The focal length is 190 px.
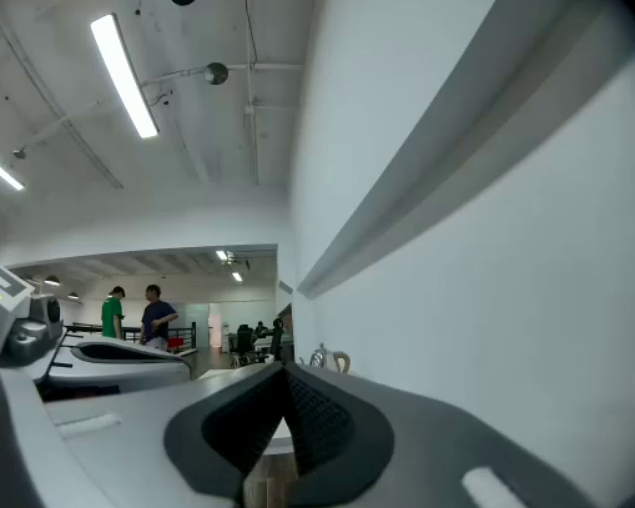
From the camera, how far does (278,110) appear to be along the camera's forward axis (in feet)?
5.375

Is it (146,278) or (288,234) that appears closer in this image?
(288,234)

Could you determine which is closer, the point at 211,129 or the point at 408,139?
the point at 408,139

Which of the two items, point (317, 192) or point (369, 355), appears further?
point (317, 192)

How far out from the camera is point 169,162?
2.016 metres

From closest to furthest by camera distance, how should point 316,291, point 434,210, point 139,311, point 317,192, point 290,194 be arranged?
point 434,210
point 317,192
point 316,291
point 290,194
point 139,311

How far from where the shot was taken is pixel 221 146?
2029 mm

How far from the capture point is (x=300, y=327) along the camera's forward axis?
2.010m

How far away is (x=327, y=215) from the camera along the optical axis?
40.43 inches

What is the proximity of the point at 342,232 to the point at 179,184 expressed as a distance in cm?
278.5

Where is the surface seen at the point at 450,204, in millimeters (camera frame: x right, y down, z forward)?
(375, -144, 484)

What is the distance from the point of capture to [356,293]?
1062 millimetres

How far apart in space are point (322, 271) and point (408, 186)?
0.993 meters

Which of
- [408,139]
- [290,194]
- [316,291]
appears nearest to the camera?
[408,139]

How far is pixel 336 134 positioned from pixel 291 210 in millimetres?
1536

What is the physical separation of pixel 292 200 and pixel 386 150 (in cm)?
172.7

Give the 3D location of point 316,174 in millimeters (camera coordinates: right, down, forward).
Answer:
(0, -517, 1193)

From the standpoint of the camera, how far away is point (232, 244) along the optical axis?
222.3 cm

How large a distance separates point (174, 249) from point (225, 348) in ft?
12.572

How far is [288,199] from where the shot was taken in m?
2.497

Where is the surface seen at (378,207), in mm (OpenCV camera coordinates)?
(234, -177, 715)

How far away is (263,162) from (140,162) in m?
1.762

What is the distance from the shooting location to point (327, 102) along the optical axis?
2.922 ft
